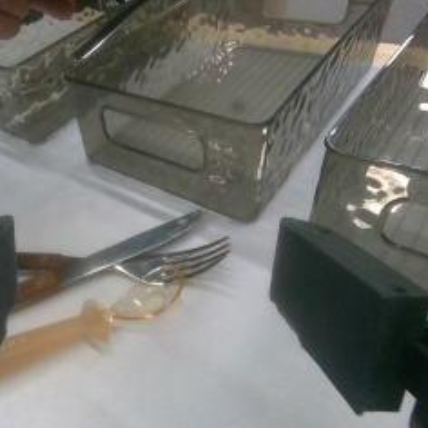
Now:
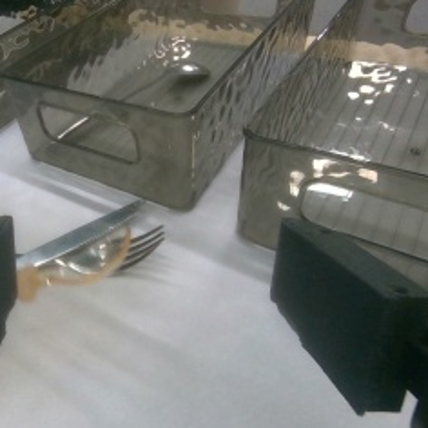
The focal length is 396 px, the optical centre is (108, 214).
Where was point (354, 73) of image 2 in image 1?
out of view
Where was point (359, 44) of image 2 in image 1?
out of view
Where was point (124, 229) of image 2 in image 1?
[185, 238]
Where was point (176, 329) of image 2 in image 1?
[242, 344]
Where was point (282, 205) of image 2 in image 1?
[359, 223]
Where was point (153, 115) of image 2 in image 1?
[226, 124]
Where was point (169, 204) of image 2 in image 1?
[232, 214]
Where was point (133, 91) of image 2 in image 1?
[190, 96]
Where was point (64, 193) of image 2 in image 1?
[122, 197]
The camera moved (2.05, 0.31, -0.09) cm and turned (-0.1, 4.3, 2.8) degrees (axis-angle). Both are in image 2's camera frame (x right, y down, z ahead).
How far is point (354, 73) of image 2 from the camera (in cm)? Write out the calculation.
Match in image 1: out of view, so can't triangulate
Depth by eye ≈ 35.6 cm
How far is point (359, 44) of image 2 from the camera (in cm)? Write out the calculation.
Match in image 1: out of view, so can't triangulate
Depth by eye ≈ 36.0 cm
